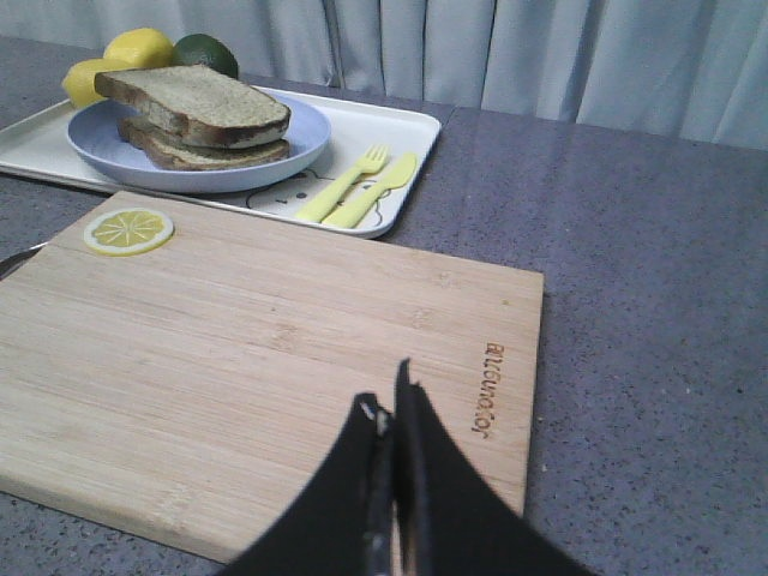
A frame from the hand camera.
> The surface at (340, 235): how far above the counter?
1.6 cm
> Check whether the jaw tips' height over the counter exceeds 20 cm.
no
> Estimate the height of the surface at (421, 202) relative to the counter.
0.0 cm
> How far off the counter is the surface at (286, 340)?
1.6 cm
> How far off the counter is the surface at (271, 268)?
1.5 cm
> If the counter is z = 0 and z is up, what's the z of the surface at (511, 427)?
1.8 cm
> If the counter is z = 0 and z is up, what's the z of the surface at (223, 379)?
1.5 cm
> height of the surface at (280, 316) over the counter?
1.5 cm
